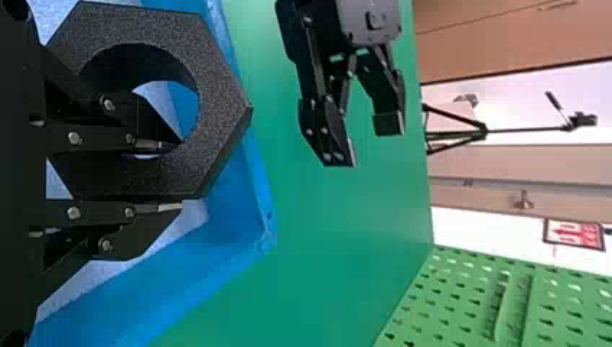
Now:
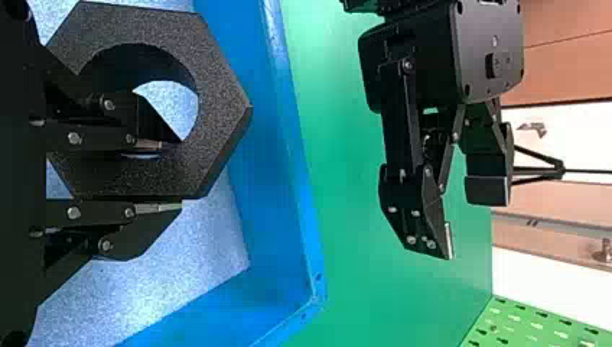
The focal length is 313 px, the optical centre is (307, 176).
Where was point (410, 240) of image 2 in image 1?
[326, 157]
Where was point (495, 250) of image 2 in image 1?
[437, 209]
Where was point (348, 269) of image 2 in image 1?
[300, 222]
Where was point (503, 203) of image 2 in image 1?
[397, 132]
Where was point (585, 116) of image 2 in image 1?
[507, 86]
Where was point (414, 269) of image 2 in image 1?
[361, 222]
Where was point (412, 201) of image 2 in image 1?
[320, 122]
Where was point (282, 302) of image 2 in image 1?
[239, 241]
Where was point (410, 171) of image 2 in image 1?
[318, 99]
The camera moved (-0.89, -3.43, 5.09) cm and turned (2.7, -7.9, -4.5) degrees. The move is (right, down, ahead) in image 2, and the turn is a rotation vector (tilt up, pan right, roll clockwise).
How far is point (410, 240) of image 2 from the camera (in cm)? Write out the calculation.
In image 1: (326, 157)
Lens distortion: small
Corrected for the turn = (326, 157) rotated by (-2.7, 7.9, 4.5) degrees = (371, 175)
Parallax in y = 175 - 240 = -65 px
Pixels from centre = 175 - 176 = -1 px
Depth = (focal length · move down - pixels from centre · move ahead) / parallax = (313 · (-3.43) - (-1) · 5.09) / (-65) = (-1073.59 - (-5.09)) / (-65) = -1068.5 / (-65) = 16.4 cm
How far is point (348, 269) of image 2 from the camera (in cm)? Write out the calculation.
In image 1: (300, 222)
Lens distortion: small
Corrected for the turn = (300, 222) rotated by (-2.7, 7.9, 4.5) degrees = (339, 239)
Parallax in y = 239 - 269 = -30 px
Pixels from centre = 239 - 176 = 63 px
Depth = (focal length · move down - pixels from centre · move ahead) / parallax = (313 · (-3.43) - 63 · 5.09) / (-30) = (-1073.59 - 320.67) / (-30) = -1394.26 / (-30) = 46.5 cm
